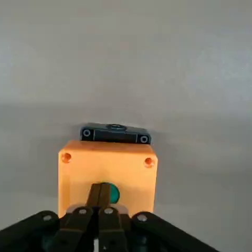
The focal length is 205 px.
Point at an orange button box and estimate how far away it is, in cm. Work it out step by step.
Location: (107, 176)
Opposite edges: (57, 178), (156, 178)
Span in the image = 156 - 57 = 99 px
Actual span ≈ 7.7 cm
Distance from the camera = focal length * actual span / span in the image = 205 * 7.7 / 99 = 15.9 cm
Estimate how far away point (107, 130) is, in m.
0.200
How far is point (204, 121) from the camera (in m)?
0.225
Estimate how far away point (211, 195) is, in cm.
23.8
